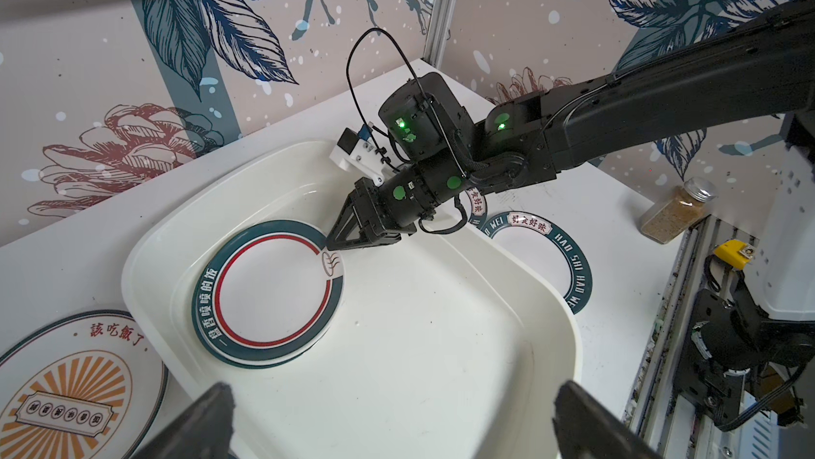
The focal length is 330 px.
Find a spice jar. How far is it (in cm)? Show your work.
Pixel: (674, 212)
Edge pixels: (668, 197), (690, 225)
Apparent size = √((690 − 668)² + (225 − 197)²) = 36 px
Actual size ≈ 5.6 cm
Distance from the camera = focal length × actual size / apparent size = 330 × 5.6 / 36 = 51.3 cm
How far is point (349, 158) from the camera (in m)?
0.418
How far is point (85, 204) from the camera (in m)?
0.492
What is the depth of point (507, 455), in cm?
35.4
